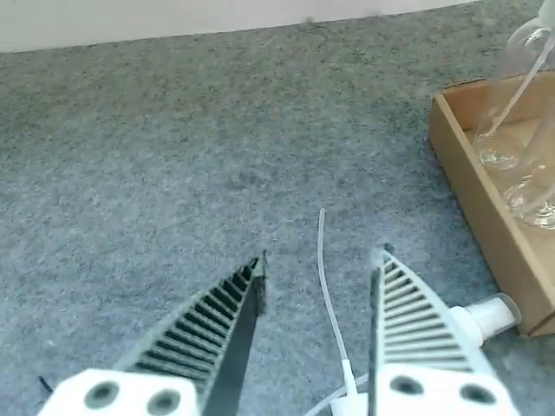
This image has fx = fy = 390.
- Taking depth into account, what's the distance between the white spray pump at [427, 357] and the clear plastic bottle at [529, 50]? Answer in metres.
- 0.189 metres
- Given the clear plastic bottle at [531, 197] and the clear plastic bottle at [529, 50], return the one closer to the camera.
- the clear plastic bottle at [529, 50]
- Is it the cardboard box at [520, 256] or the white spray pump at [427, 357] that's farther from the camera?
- the cardboard box
